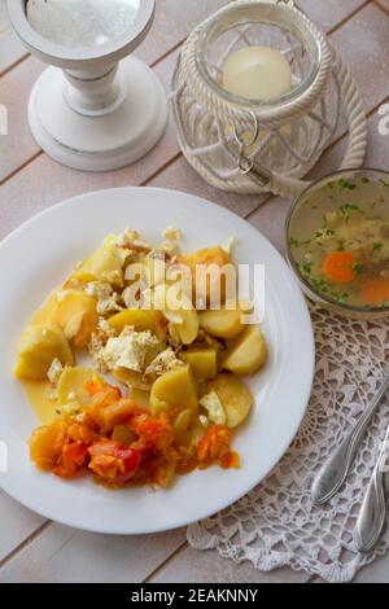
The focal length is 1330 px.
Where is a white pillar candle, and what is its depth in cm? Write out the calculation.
Position in the image: (257, 74)
Edges: (223, 71), (291, 75)
Apparent size = √((291 - 223)² + (75 - 71)²) = 68 px
Real size ≈ 5.4 cm
Distance = focal length · real size / apparent size = 1330 · 5.4 / 68 = 105.6 cm
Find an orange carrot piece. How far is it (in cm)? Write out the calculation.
Position in the image: (340, 267)
Edges: (330, 254), (352, 280)
Apparent size = √((352 - 330)² + (280 - 254)²) = 34 px
Real size ≈ 2.7 cm
Distance = focal length · real size / apparent size = 1330 · 2.7 / 34 = 105.6 cm
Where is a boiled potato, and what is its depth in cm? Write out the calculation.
Position in the image: (178, 312)
Edges: (160, 285), (195, 340)
Apparent size = √((195 - 160)² + (340 - 285)²) = 65 px
Real size ≈ 5.0 cm
Distance = focal length · real size / apparent size = 1330 · 5.0 / 65 = 102.3 cm
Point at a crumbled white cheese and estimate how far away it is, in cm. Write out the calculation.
Position in the image: (131, 350)
Edges: (103, 356), (160, 344)
Apparent size = √((160 - 103)² + (356 - 344)²) = 58 px
Real size ≈ 4.5 cm
Distance = focal length · real size / apparent size = 1330 · 4.5 / 58 = 103.2 cm
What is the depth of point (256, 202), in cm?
113.4
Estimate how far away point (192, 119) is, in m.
1.128
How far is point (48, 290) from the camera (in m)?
1.076
